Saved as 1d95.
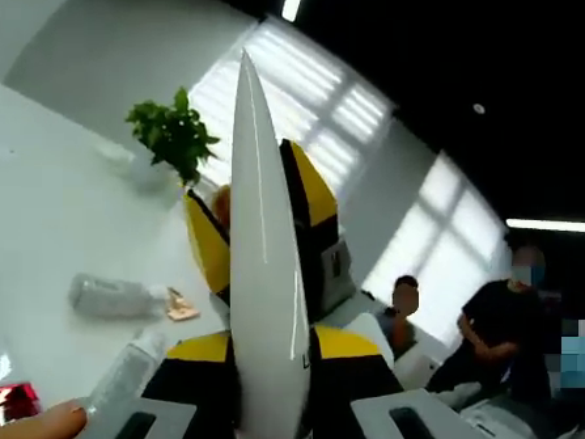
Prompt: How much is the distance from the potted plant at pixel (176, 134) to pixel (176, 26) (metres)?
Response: about 2.22 m

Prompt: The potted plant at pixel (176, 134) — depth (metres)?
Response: about 0.86 m

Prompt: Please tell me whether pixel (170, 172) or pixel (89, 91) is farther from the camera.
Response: pixel (89, 91)

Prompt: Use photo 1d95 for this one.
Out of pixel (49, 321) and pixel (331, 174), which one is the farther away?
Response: pixel (331, 174)

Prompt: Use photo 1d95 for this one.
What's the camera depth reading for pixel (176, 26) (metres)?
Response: about 2.13 m

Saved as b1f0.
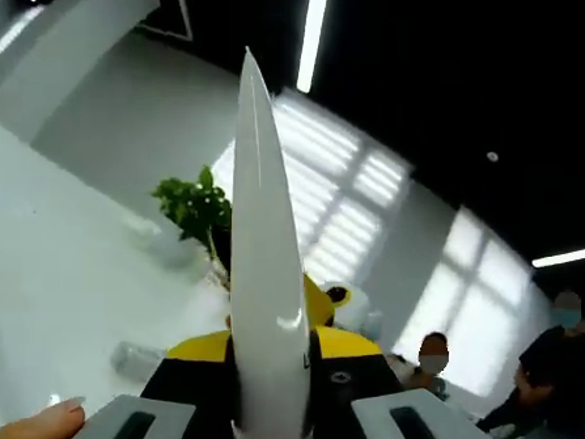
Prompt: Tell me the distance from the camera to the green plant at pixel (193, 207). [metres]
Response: about 0.94 m

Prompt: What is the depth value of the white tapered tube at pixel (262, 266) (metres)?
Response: about 0.10 m

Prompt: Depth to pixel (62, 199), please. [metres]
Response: about 0.52 m

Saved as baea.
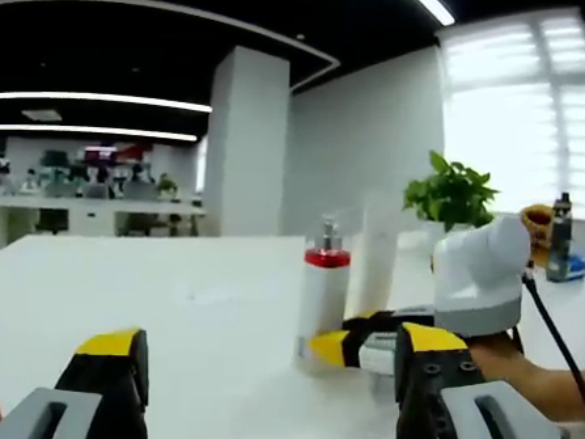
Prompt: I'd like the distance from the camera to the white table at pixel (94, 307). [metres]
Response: about 0.32 m

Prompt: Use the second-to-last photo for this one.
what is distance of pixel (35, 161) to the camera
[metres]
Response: about 0.56 m

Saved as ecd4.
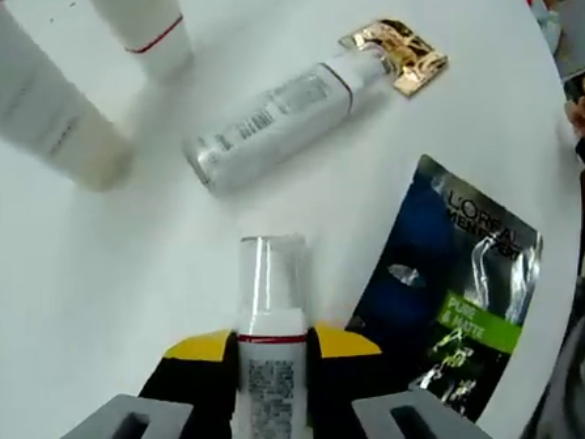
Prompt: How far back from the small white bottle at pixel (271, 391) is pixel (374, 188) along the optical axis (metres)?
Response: about 0.05 m

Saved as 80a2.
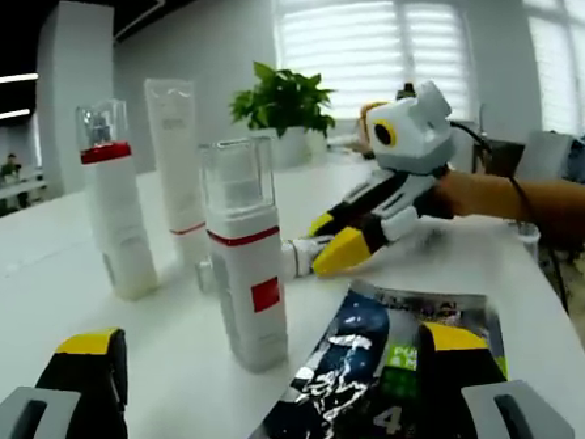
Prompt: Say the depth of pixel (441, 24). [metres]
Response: about 1.66 m

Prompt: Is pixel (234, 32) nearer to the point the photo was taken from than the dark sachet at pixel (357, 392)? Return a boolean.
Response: false

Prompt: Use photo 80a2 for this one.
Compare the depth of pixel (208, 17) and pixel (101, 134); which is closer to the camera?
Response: pixel (101, 134)

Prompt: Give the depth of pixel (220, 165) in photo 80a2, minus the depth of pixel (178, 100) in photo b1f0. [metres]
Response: -2.55 m

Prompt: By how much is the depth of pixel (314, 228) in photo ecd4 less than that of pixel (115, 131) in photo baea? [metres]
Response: 3.90 m

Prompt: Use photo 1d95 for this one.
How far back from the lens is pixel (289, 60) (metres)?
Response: about 2.42 m

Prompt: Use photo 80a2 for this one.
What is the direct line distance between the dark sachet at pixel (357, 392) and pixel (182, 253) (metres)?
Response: about 0.22 m

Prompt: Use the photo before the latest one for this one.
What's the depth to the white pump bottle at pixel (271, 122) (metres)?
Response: about 0.11 m

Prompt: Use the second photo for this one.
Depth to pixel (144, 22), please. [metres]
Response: about 2.72 m

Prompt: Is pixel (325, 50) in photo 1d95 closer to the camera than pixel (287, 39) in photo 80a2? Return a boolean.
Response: false

